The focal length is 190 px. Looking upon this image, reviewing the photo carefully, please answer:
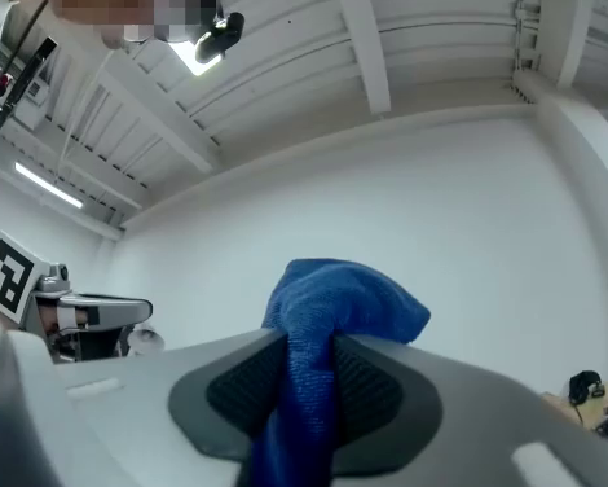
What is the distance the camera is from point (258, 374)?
0.078 meters

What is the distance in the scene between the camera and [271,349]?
0.087 meters

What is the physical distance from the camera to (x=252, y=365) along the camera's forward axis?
0.074 metres

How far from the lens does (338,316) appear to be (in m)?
0.102

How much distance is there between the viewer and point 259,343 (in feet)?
0.275

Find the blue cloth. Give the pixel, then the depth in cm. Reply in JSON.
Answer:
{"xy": [320, 358], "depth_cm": 9.7}

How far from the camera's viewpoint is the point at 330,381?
9.4cm

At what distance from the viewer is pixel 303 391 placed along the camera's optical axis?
0.090 meters

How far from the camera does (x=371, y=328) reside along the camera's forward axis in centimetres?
10.7

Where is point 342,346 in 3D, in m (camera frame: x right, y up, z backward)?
(0.018, -0.049, -0.087)
